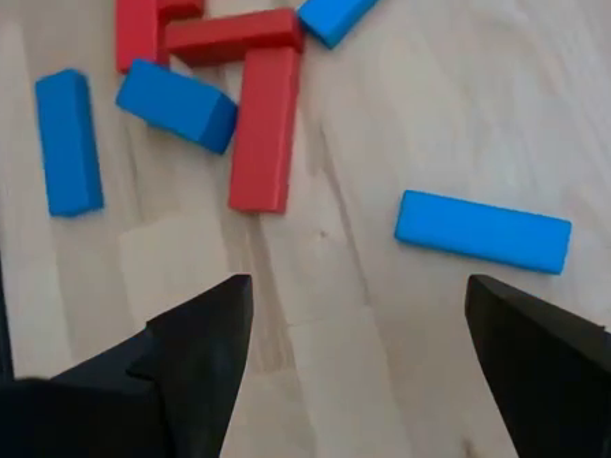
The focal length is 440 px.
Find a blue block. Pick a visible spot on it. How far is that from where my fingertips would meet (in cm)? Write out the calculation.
Where the fingertips would meet: pixel (363, 290), depth ≈ 10.9 cm
Blue block: pixel (507, 237), depth ≈ 19.4 cm
Ahead = object depth − fingertip depth = 19.4 − 10.9 = 8.5 cm
Right of the fingertips ≈ 7.2 cm
Down from the fingertips ≈ -0.9 cm
Straight-line distance = √(ahead² + right² + down²) = √(8.5² + 7.2² + (-0.9)²) = 11.2 cm
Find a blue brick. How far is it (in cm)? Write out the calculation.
Position in the image: (74, 185)
Edge pixels: (58, 72), (77, 214)
Size in pixels = √((77 − 58)² + (214 − 72)²) = 143 px
Physical size ≈ 9.2 cm
Distance from the camera = focal length × physical size / size in pixels = 440 × 9.2 / 143 = 28.3 cm
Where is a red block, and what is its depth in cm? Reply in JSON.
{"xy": [211, 41], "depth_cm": 24.0}
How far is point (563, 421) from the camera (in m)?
0.07
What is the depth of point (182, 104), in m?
0.23
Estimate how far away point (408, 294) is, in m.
0.22
